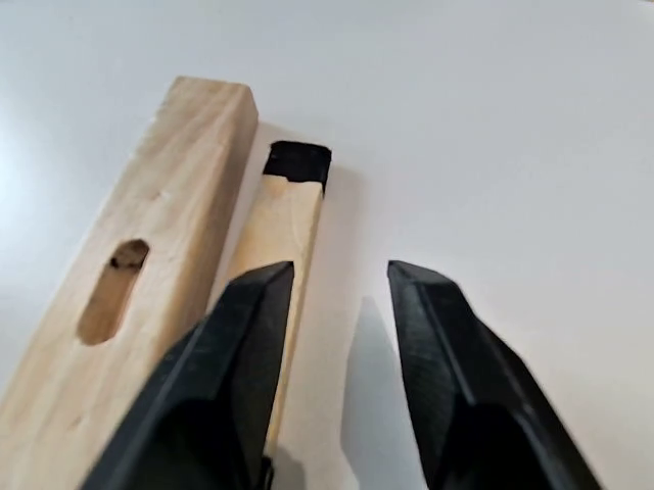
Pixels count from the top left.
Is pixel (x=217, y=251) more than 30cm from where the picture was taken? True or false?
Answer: False
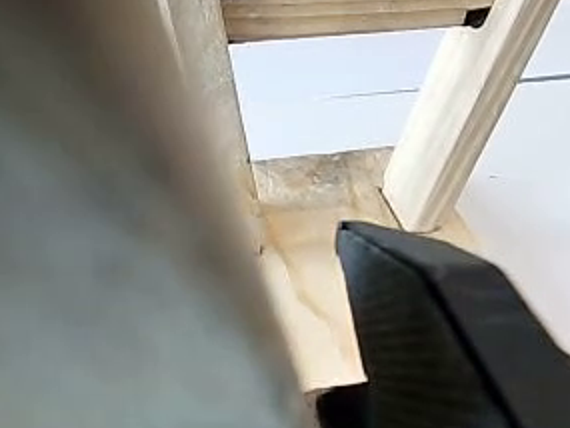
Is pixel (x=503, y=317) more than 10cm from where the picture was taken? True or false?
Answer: False
